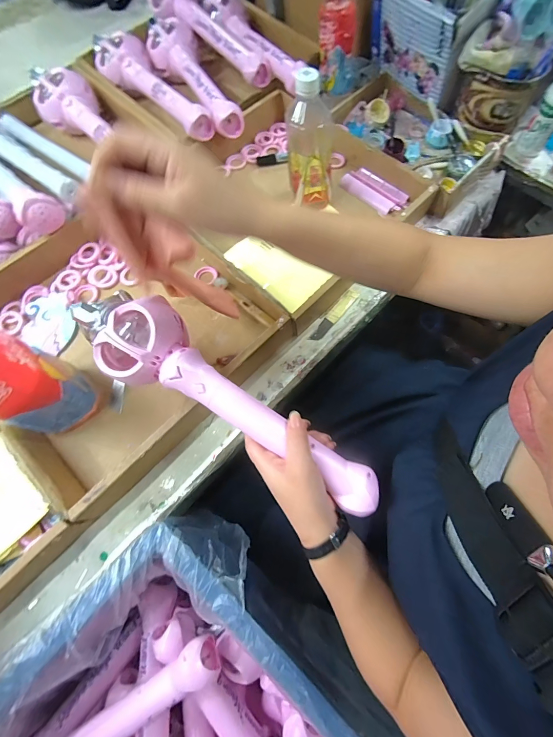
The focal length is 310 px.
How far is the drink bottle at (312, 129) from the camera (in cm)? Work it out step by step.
Endpoints: (311, 67), (306, 205)
Actual span ≈ 21.2 cm
Apparent span = √((311 − 306)² + (205 − 67)²) = 138 px
Depth = focal length × actual span ÷ apparent span = 310 × 21.2 ÷ 138 = 47.6 cm
